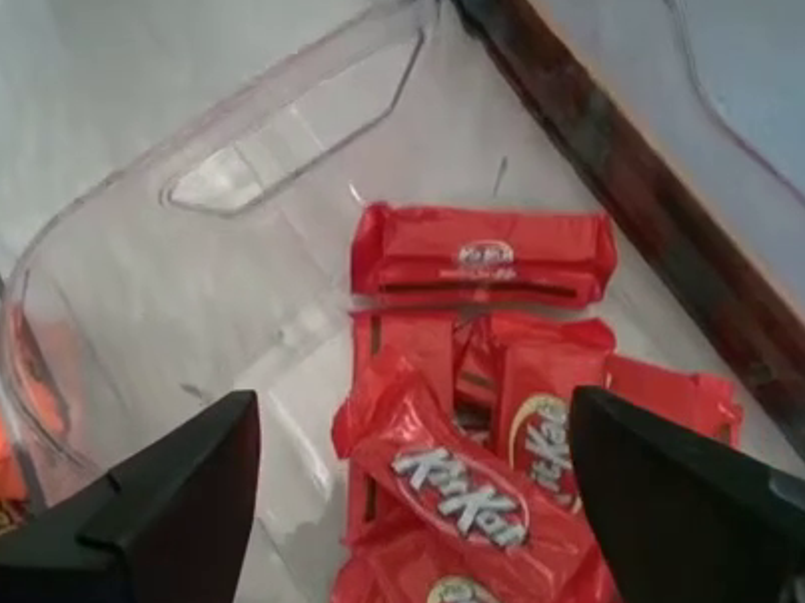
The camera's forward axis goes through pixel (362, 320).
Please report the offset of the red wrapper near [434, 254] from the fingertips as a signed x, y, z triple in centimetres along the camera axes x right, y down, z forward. (1.4, -3.9, 10.0)
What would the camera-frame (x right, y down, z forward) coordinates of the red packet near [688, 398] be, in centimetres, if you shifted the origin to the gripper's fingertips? (8.9, 0.6, 8.6)
